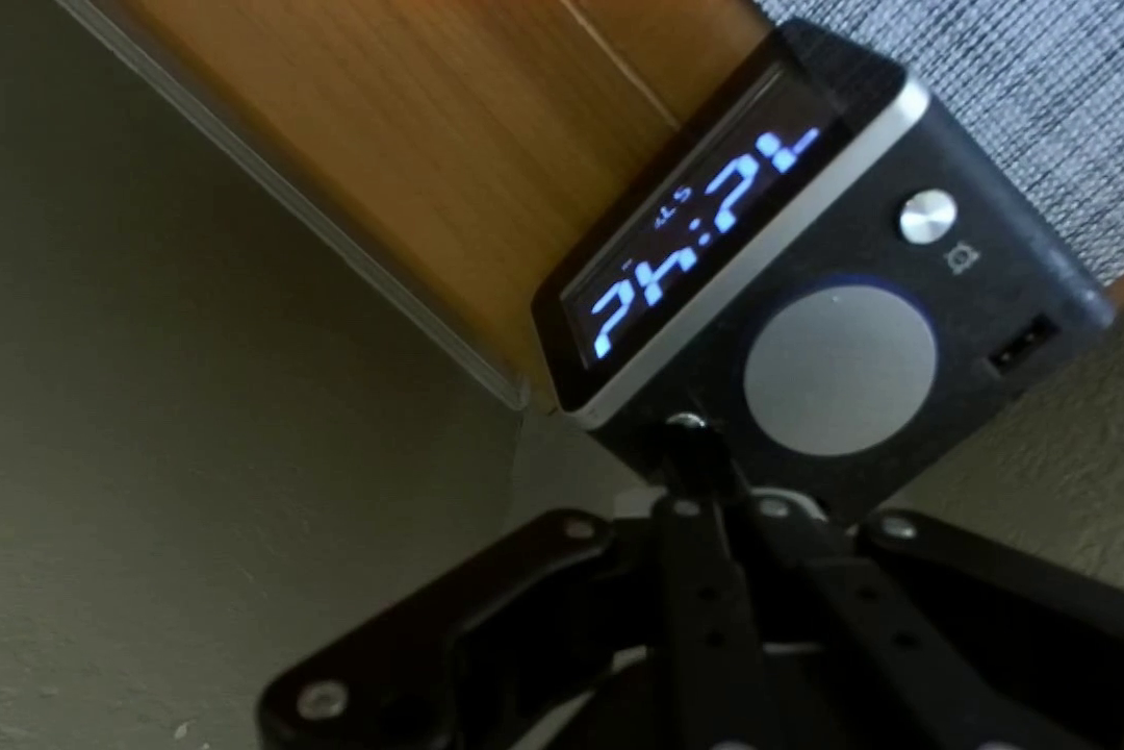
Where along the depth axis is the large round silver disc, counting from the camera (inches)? approximately 6.3 inches
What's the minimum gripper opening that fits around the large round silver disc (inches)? approximately 1.5 inches
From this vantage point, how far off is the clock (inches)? approximately 6.0 inches
